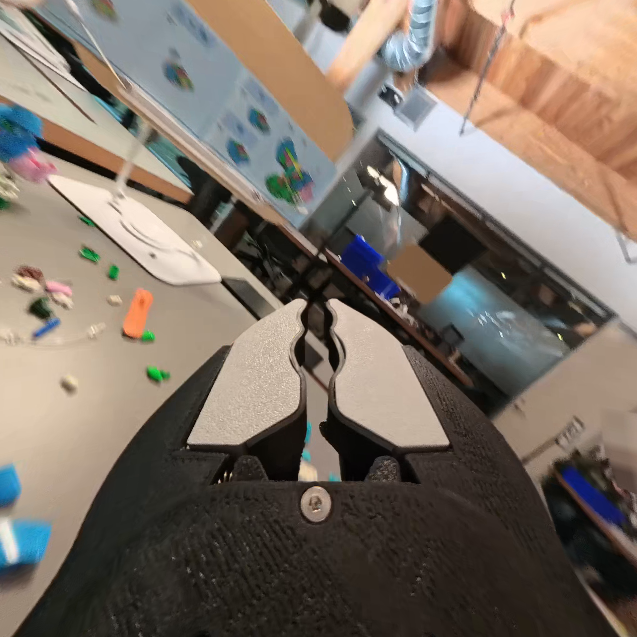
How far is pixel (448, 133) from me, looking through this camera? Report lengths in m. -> 3.38
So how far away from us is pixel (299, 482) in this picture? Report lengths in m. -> 0.05
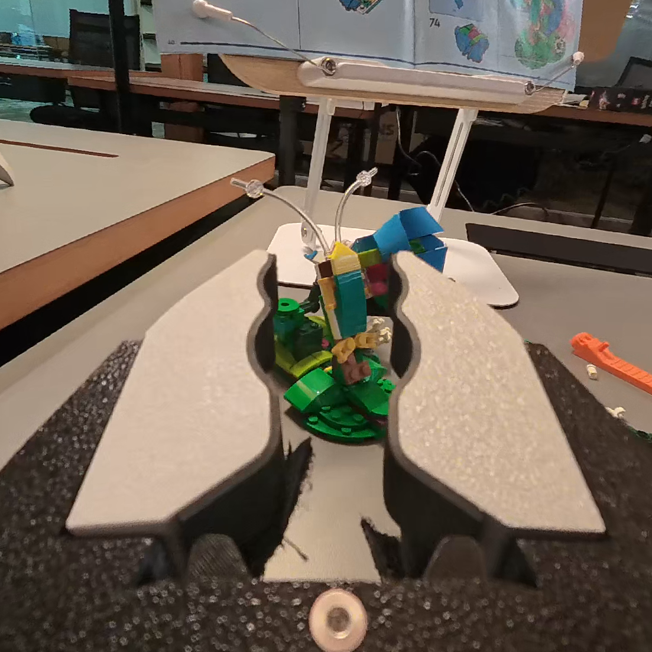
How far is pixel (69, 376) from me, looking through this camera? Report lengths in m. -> 0.27
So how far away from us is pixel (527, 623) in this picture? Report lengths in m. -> 0.05
